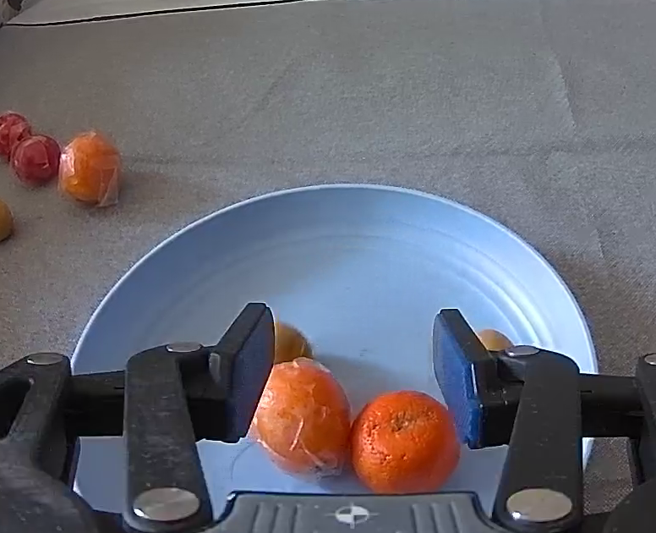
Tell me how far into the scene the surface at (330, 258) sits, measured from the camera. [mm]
Depth: 296 mm.
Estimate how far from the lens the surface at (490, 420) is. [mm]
That's 99 mm.
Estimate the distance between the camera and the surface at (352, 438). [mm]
212 mm, roughly.
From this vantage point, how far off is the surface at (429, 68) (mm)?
Around 406 mm.
